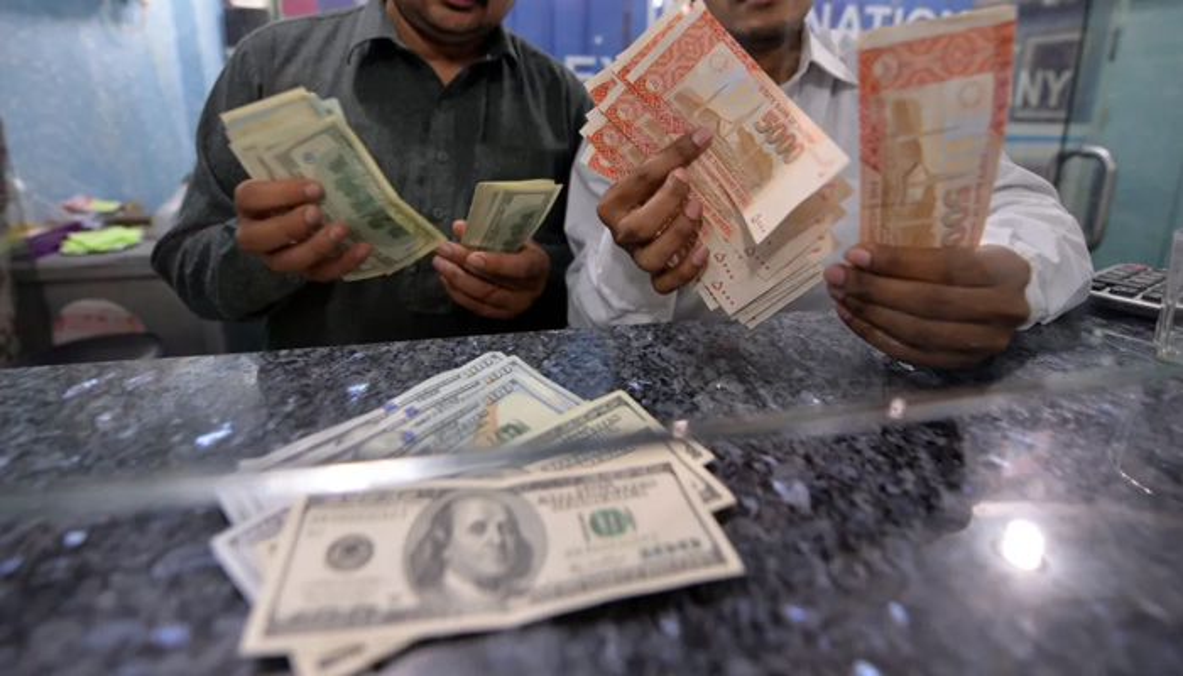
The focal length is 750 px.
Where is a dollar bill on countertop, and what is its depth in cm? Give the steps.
Pixel: (482, 556)
Endpoints: (262, 590), (712, 519)
Size in the image = √((712 − 262)² + (590 − 519)²) = 456 px
Actual size ≈ 15.0 cm
Distance = focal length × actual size ÷ size in the image = 750 × 15.0 ÷ 456 = 24.7 cm
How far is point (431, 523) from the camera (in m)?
0.257
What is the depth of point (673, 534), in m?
0.258
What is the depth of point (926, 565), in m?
0.255
